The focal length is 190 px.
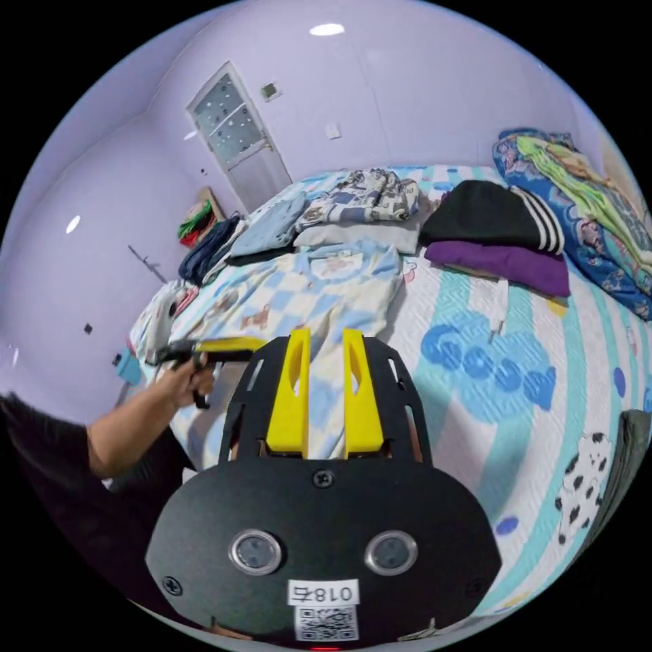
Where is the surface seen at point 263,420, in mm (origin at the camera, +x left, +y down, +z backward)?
(24, 33, -66)

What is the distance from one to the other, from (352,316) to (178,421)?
47.8 centimetres

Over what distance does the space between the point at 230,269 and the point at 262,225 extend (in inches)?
8.47

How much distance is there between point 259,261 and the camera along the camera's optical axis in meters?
0.612

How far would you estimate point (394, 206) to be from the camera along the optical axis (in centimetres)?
35.6

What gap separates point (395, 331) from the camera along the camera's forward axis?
310 mm

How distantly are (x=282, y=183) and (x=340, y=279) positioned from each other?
5.114ft

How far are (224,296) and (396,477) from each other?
61.5cm

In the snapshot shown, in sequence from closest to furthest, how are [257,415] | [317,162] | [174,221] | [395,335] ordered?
[257,415] < [395,335] < [317,162] < [174,221]

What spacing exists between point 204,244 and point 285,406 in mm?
933

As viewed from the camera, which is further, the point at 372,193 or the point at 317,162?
the point at 317,162

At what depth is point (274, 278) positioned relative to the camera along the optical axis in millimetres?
525

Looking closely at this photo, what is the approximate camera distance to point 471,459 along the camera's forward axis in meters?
0.168

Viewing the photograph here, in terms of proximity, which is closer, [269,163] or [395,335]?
[395,335]

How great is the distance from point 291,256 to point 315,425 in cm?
46.9

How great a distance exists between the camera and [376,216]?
37.3 centimetres

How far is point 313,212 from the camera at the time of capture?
1.543ft

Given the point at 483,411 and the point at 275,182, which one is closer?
the point at 483,411

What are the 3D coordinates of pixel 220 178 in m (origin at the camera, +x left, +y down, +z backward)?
(1.175, -1.678, -1.505)

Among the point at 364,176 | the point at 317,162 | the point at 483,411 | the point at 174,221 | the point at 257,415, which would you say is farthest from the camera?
the point at 174,221

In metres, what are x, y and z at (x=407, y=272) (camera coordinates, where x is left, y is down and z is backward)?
(-0.168, -0.125, -0.372)

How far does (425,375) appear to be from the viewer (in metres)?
0.253

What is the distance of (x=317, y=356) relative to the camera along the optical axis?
332 mm
